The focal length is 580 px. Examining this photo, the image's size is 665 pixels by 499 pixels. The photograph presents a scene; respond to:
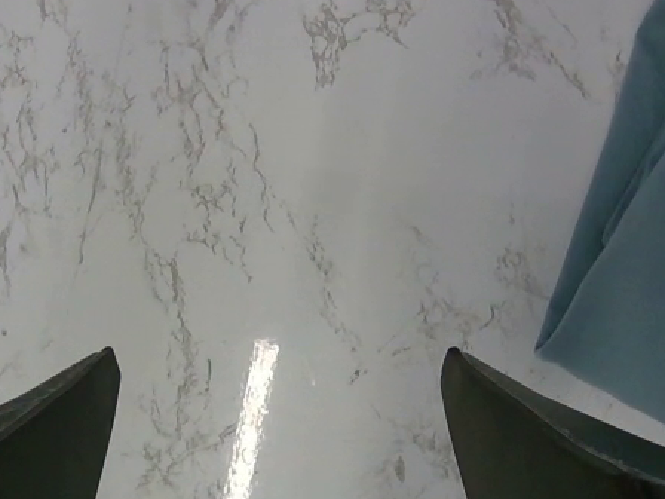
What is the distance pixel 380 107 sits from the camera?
34.2cm

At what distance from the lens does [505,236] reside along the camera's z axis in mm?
314

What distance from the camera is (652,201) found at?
27.0 centimetres

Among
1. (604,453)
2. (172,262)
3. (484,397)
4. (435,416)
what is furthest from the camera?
(172,262)

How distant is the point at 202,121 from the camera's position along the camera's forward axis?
37.3 centimetres

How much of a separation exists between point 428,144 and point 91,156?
0.228 metres

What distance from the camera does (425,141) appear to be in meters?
0.332

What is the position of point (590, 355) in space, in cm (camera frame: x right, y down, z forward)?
(11.7, 4.9, 27.1)

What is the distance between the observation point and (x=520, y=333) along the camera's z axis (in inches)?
12.01

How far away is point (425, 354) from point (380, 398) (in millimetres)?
35

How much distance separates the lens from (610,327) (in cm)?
26.6

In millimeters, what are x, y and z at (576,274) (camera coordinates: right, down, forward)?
(120, 13, 295)

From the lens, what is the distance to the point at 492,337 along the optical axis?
0.308 meters

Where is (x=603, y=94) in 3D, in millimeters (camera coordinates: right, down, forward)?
(137, -78, 311)

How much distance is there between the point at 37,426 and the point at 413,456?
0.248 metres

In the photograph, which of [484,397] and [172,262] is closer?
[484,397]

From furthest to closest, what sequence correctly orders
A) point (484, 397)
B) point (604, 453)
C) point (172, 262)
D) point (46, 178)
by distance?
point (46, 178)
point (172, 262)
point (484, 397)
point (604, 453)

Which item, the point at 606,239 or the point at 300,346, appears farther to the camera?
the point at 300,346

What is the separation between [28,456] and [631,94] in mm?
309

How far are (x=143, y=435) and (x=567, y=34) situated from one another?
33.6 cm

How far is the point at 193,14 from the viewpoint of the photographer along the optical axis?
0.385m

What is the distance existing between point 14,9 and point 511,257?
40.0cm

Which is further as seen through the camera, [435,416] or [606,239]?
[435,416]
